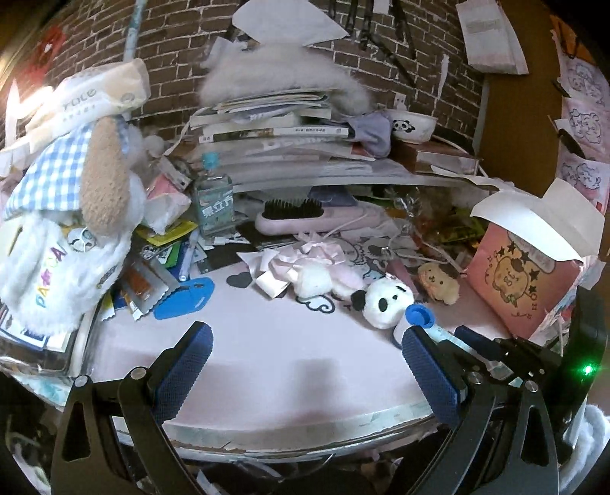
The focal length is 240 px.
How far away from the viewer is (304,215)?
1.033ft

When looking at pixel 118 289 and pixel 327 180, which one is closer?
pixel 118 289

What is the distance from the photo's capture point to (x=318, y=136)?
35.1 cm

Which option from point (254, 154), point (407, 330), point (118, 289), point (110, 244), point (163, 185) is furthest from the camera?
point (254, 154)

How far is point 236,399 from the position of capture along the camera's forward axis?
0.14m

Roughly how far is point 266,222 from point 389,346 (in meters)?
0.21

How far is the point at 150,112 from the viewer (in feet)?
1.56

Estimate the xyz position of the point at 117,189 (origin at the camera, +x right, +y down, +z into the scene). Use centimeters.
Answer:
(-14.4, -5.4, 13.1)

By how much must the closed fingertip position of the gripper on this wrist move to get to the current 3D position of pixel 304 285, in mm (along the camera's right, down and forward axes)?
(0, -11, 87)

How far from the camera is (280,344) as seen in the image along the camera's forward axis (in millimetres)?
189

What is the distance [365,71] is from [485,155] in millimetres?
502

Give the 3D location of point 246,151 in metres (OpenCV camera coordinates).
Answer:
(-0.089, -0.165, 0.321)

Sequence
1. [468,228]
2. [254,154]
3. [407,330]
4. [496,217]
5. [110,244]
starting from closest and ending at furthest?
[407,330], [110,244], [496,217], [254,154], [468,228]

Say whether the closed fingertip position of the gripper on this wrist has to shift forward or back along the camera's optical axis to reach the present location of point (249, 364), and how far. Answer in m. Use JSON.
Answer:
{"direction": "forward", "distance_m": 0.039}

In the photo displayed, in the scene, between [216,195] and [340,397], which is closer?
[340,397]

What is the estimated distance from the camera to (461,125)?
23.90 inches

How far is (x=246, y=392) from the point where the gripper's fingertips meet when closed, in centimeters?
7.9

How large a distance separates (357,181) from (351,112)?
0.20 metres

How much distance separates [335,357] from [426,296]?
14.5cm

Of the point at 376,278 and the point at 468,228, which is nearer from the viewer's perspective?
the point at 376,278

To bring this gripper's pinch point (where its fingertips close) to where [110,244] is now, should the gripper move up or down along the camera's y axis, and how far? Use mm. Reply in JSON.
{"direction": "up", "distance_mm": 48}

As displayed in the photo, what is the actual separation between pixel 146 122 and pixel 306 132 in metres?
0.53

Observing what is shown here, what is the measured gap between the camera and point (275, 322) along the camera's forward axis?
0.21m

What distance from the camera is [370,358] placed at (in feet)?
0.60

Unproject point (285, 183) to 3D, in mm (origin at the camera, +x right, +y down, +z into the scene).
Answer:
(-27, -109, 322)

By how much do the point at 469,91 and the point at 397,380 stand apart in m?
0.96

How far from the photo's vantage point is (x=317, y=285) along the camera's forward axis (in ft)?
0.73
